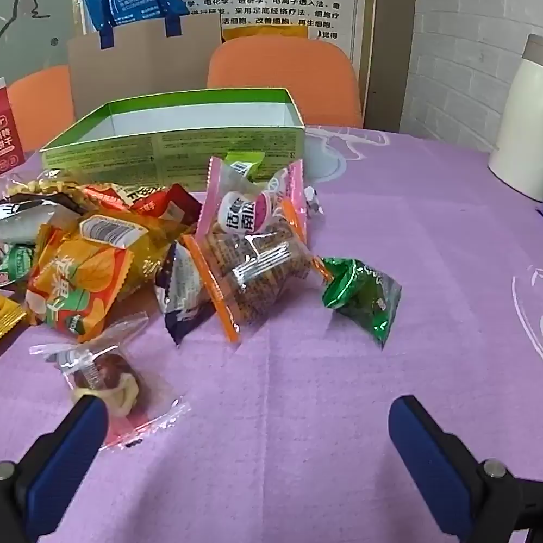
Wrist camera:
width of the green packet	0.05 metres
farther from camera (the orange apple-chip bag vs the open green box)	the open green box
real distance the purple table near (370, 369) to the green packet near (362, 296)	0.04 metres
